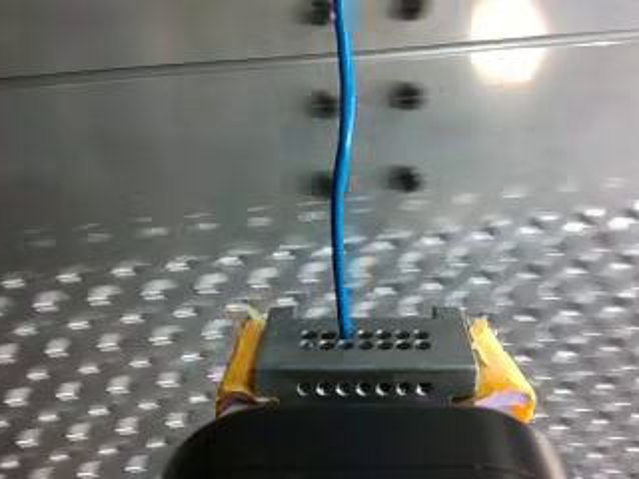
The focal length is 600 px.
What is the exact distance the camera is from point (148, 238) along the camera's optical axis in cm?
22.9

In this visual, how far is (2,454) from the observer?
256mm

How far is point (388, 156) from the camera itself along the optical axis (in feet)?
0.73

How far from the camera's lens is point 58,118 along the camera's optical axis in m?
0.21

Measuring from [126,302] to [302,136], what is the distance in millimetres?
94

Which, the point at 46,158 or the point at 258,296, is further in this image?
the point at 258,296

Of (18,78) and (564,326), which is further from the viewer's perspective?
(564,326)

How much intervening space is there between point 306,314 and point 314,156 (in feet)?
0.21

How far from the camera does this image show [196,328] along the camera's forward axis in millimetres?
243

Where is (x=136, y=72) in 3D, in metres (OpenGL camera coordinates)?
(-0.061, 0.056, -0.209)

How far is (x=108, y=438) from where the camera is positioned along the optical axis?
257 millimetres

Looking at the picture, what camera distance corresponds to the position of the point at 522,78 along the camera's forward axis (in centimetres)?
21.8

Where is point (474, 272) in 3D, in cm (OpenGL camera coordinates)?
(6.4, -1.4, -24.4)

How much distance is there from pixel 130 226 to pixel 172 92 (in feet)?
0.17

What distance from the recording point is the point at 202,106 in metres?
0.21

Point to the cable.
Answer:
(342, 200)

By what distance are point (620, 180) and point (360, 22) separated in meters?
0.12

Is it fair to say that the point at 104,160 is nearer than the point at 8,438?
Yes
